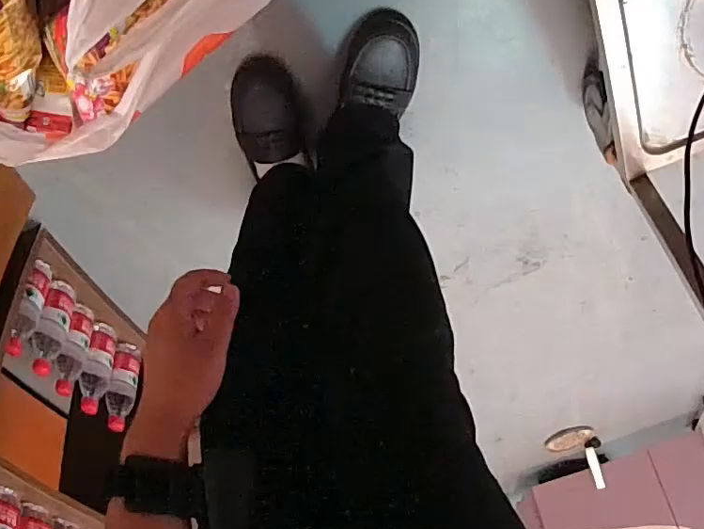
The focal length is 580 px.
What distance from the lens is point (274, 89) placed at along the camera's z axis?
710 millimetres

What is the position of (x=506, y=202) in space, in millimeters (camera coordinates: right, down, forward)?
(248, -99, 904)

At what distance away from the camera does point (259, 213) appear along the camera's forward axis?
727 mm

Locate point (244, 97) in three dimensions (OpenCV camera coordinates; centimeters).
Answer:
(-14.5, -20.7, 71.9)

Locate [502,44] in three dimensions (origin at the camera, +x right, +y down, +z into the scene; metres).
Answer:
(0.193, -0.290, 0.705)

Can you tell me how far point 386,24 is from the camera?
0.664m

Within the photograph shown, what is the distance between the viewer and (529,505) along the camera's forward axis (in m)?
1.798

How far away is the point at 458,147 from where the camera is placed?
0.823 metres

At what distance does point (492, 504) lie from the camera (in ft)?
1.490

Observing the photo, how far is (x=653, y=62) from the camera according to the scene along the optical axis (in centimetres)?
52.6

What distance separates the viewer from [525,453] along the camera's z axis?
1.765 m

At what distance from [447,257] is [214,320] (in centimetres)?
64.9

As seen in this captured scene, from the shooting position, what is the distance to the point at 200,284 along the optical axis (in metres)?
0.429
